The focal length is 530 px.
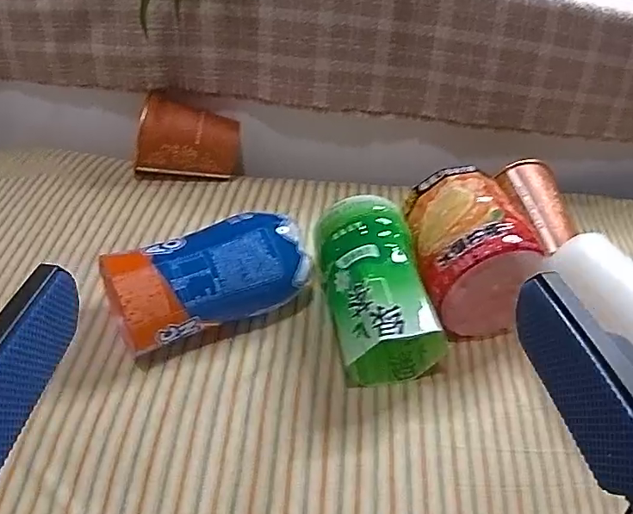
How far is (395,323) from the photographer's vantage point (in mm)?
287

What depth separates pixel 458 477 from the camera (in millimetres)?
278

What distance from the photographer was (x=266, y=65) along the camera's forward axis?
1.350 feet

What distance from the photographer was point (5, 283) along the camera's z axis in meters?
0.332

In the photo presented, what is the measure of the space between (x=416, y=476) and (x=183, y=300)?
0.164m

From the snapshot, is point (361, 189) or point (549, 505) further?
point (361, 189)

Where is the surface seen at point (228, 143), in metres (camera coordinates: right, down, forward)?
(-0.073, -0.094, 0.430)

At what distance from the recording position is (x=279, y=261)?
31.8 cm

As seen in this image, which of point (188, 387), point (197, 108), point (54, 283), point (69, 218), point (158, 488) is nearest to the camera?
point (54, 283)

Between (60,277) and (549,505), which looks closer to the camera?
(60,277)

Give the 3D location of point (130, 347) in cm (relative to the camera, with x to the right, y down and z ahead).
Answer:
(-10.5, 5.6, 29.2)

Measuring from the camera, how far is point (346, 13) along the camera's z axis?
0.381 meters

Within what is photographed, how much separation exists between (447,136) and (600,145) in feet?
0.543

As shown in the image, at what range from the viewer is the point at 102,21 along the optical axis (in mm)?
380

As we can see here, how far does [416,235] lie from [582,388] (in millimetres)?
273

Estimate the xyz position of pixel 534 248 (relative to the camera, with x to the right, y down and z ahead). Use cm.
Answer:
(13.3, 0.0, 30.7)

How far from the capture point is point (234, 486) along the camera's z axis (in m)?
0.264

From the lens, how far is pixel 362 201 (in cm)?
34.6

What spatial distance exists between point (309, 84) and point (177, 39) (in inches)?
4.58

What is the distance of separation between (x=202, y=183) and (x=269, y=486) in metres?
0.270

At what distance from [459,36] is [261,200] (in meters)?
0.212

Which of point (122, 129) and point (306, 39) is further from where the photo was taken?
point (122, 129)

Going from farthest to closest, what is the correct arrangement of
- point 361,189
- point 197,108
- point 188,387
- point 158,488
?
point 361,189, point 197,108, point 188,387, point 158,488
